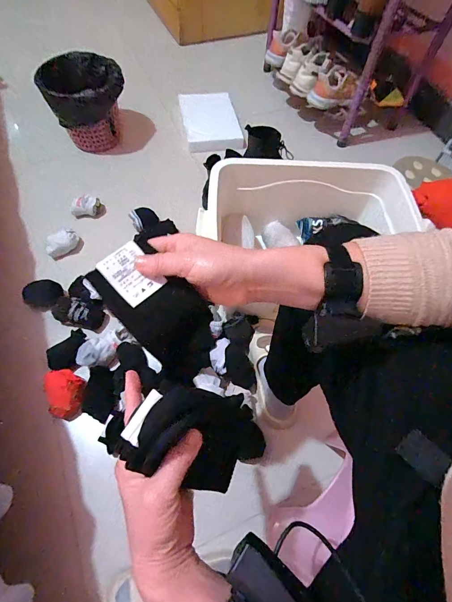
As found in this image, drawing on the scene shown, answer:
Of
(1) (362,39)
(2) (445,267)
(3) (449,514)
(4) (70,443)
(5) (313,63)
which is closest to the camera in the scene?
(3) (449,514)

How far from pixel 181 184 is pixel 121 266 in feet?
2.952

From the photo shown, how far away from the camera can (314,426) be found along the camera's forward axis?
0.725 meters

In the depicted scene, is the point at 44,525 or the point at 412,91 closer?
the point at 44,525

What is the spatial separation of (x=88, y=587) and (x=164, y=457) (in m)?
0.504

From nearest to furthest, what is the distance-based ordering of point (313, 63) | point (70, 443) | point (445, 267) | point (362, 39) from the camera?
point (445, 267)
point (70, 443)
point (362, 39)
point (313, 63)

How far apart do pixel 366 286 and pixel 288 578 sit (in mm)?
251

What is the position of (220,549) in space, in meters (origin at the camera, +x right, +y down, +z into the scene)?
(-0.011, 0.478, 0.627)

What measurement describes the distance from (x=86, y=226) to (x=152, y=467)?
0.921 metres

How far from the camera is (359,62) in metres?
1.282

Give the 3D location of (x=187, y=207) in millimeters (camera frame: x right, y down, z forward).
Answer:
(-134, -323, 1127)

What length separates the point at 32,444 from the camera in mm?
654

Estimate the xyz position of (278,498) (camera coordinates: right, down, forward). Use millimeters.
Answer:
(106, 401, 661)

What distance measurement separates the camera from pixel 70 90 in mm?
1005

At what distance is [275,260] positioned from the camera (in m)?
0.311

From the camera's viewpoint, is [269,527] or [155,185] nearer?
[269,527]

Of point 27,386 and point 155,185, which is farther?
point 155,185

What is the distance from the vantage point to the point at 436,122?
124.5 centimetres

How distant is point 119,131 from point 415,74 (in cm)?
107.5

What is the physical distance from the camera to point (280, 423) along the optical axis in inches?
28.90

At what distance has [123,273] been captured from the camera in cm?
32.6

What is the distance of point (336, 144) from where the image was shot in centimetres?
129.3

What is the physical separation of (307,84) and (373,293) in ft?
3.840
